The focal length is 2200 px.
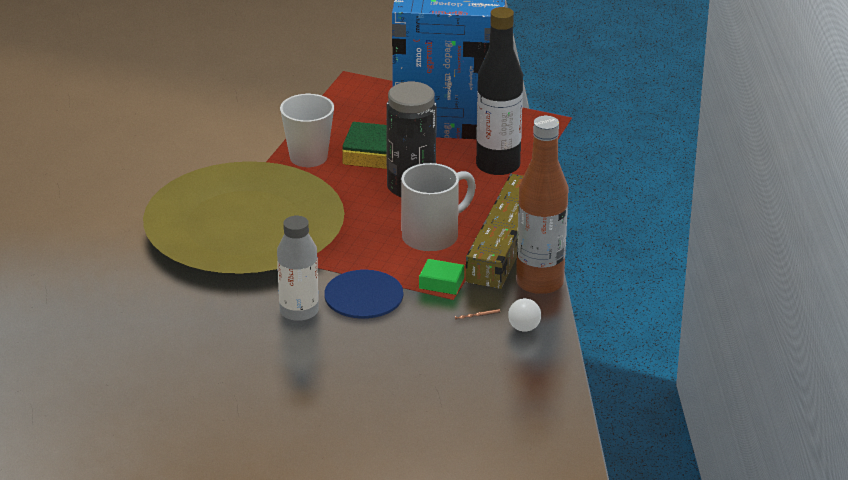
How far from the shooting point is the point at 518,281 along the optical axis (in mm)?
2750

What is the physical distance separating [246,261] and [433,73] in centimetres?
40.3

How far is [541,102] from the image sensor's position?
16.047 ft

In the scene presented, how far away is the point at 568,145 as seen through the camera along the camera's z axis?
15.562 feet

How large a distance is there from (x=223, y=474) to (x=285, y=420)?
0.376ft

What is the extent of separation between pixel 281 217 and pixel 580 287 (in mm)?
1531

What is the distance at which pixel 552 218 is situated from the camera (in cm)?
267.6

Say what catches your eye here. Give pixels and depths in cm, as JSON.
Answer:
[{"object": "cup", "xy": [307, 128], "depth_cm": 292.9}, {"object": "plate", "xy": [239, 215], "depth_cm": 287.0}]

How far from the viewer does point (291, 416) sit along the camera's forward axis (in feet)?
8.32

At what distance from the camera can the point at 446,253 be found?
2808 mm

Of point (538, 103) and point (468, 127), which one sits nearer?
point (468, 127)

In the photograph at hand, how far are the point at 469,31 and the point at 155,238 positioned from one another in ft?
1.66

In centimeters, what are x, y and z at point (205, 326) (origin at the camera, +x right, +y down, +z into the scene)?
(-26.6, 10.5, 267.9)

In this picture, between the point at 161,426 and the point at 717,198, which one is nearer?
the point at 161,426

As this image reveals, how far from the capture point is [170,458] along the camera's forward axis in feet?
8.12

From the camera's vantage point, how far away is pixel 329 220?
9.338 feet

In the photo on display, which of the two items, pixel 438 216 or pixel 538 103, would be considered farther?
pixel 538 103

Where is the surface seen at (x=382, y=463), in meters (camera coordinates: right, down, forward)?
(-0.046, 0.250, 2.469)
